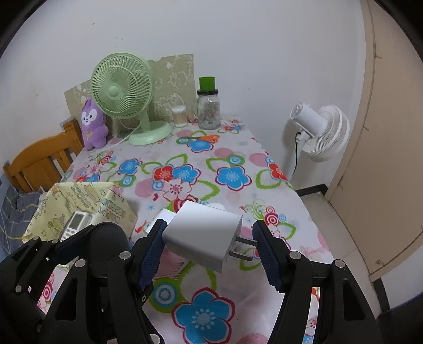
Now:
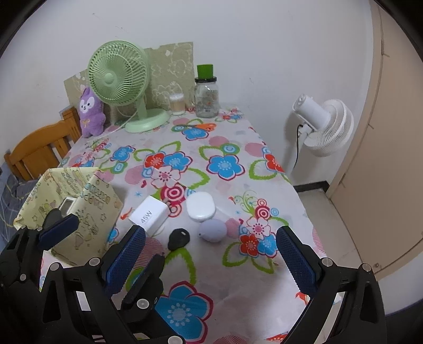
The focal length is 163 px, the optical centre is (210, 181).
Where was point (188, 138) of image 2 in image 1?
[194, 151]
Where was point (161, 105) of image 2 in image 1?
[163, 117]
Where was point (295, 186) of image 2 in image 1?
[297, 192]
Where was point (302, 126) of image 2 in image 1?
[300, 133]
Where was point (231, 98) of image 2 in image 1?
[231, 109]
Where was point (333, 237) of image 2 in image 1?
[334, 238]
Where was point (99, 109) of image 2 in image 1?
[101, 121]
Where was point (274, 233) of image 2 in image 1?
[283, 237]
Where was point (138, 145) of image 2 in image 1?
[145, 158]
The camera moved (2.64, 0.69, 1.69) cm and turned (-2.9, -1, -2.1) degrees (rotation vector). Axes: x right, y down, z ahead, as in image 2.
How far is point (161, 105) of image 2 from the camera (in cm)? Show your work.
Same point in image 1: (163, 117)
Lens distortion: too large to triangulate
Depth ≈ 60.6 cm
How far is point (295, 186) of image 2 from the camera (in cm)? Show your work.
Same point in image 1: (297, 192)
Lens distortion: too large to triangulate
Depth ≈ 114.8 cm
